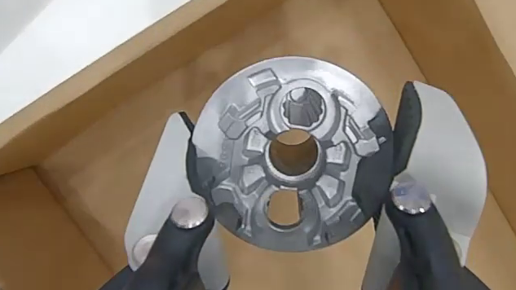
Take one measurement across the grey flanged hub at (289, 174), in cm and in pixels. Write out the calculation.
True size ~ 5.8 cm
Edge pixels: (283, 250), (299, 57)
Size in pixels = sqrt((299 - 283)**2 + (250 - 57)**2) = 194 px
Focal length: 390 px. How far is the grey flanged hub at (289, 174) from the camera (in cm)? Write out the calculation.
Distance from the camera = focal length * true size / size in pixels = 390 * 5.8 / 194 = 11.7 cm
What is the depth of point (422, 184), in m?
0.093
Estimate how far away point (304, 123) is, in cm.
11.2
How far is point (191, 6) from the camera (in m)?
0.134
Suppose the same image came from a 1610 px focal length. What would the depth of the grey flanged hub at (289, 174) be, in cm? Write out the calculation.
Distance from the camera = focal length * true size / size in pixels = 1610 * 5.8 / 194 = 48.1 cm
